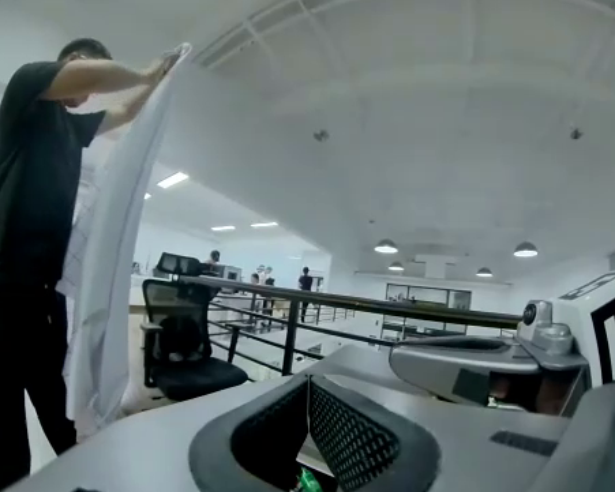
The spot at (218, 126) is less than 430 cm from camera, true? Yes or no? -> yes
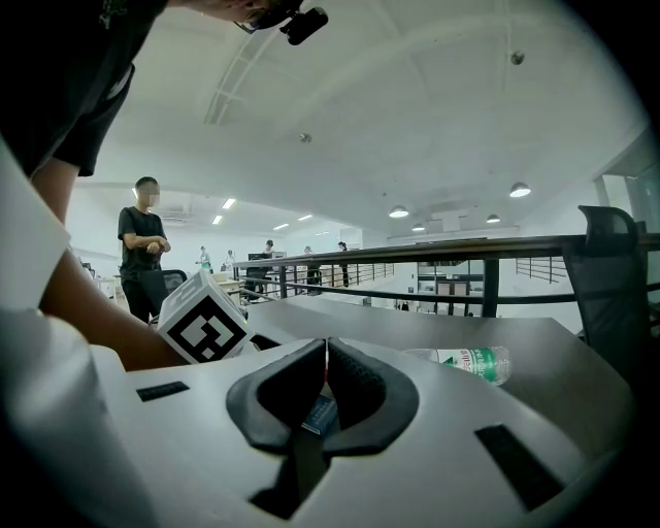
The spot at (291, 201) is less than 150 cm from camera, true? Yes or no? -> no
